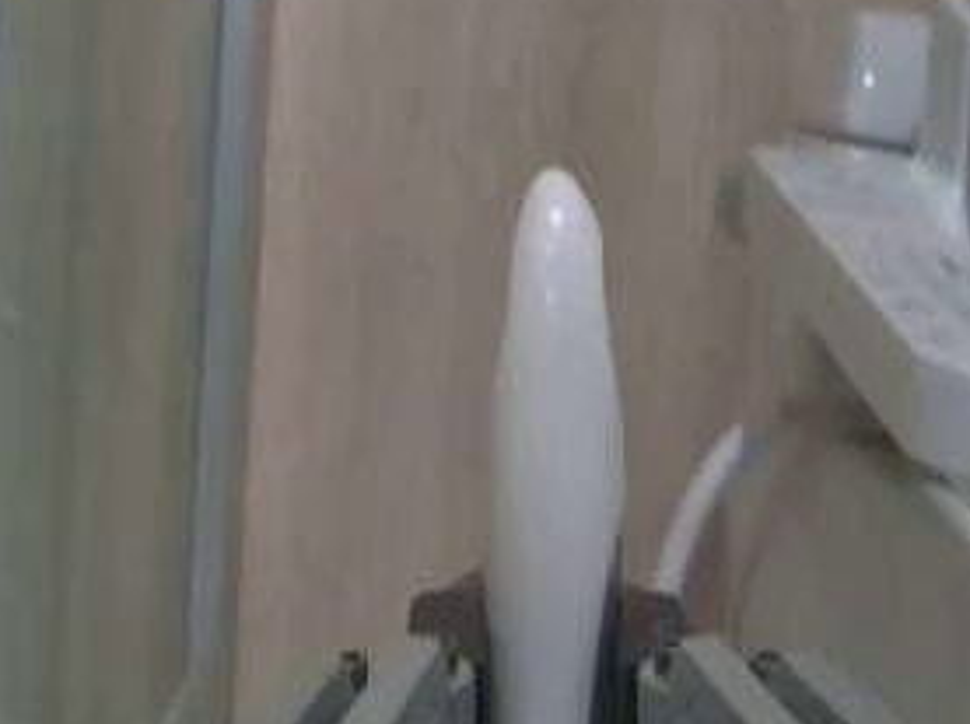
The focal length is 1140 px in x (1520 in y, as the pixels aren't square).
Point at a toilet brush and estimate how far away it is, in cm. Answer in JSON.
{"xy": [551, 431], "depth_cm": 18.4}
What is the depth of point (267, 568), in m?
0.864
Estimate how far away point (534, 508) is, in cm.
18.4
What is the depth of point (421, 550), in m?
0.862
